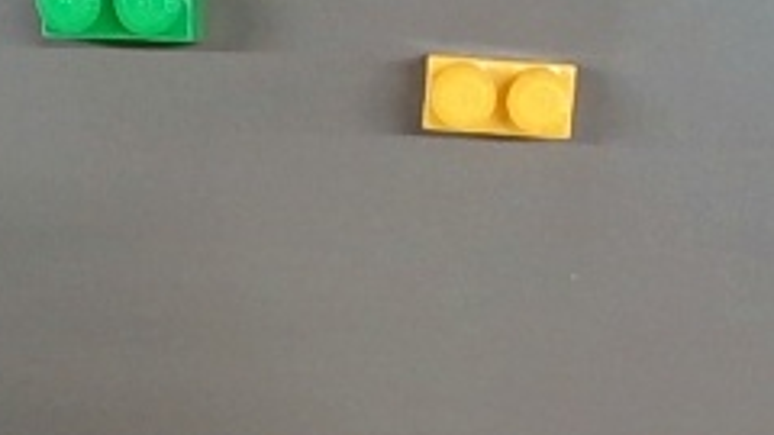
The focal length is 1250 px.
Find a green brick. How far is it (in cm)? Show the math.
Pixel: (88, 1)
Opposite edges: (36, 0), (200, 6)
Apparent size = √((200 - 36)² + (6 - 0)²) = 164 px
Physical size ≈ 6.6 cm
Depth = focal length × physical size / apparent size = 1250 × 6.6 / 164 = 50.3 cm
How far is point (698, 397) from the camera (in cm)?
58.7
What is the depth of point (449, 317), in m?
0.581
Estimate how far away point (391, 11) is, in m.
0.553
